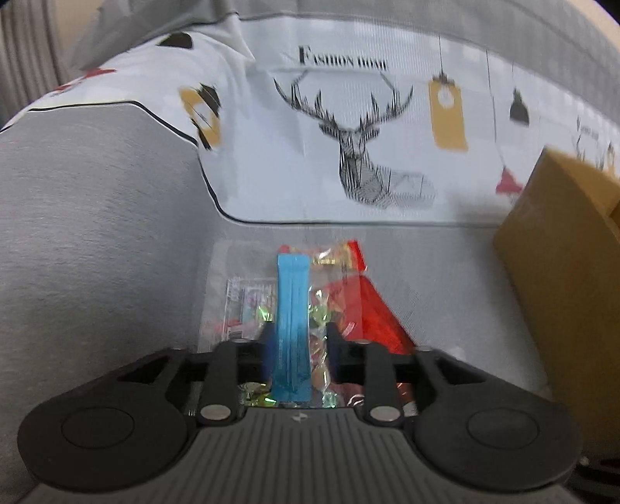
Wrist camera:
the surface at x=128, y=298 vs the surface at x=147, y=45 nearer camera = The surface at x=128, y=298
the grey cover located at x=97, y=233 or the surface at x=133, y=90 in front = The grey cover located at x=97, y=233
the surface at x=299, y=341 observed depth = 17.3 cm
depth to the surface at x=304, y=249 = 25.3 cm
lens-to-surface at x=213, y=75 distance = 24.1 cm
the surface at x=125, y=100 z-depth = 13.6 cm
